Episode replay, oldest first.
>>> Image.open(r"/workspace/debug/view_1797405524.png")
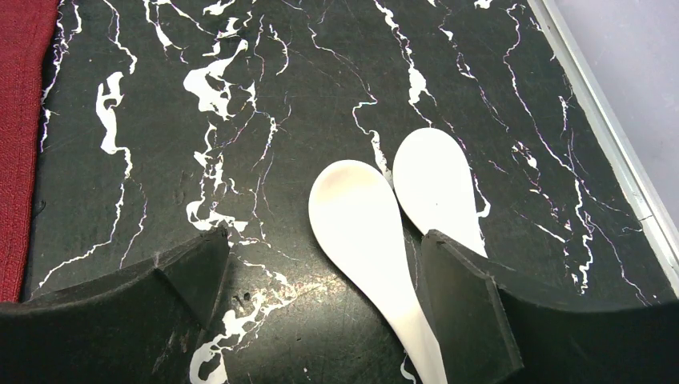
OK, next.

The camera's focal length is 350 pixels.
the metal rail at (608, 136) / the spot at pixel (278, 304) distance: 9.1 inches
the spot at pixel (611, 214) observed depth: 8.0 inches
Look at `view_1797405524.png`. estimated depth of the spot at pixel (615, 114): 9.2 inches
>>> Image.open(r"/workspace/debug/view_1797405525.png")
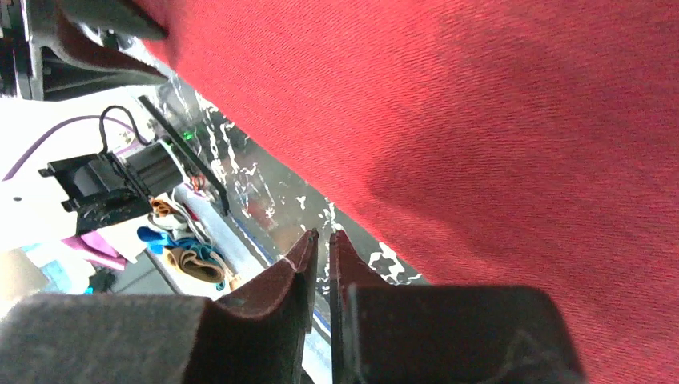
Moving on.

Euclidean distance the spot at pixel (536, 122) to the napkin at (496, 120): 0.4 inches
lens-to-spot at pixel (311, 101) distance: 6.3 inches
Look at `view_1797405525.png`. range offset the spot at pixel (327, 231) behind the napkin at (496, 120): 5.7 inches
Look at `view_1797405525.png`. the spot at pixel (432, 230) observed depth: 5.7 inches
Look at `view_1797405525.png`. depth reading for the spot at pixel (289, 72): 6.4 inches
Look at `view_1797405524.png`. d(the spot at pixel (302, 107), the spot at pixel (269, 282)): 4.0 inches
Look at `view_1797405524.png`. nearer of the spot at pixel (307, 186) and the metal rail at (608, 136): the spot at pixel (307, 186)
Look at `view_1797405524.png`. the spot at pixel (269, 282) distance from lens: 6.4 inches
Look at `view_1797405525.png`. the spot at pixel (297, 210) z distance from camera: 10.4 inches
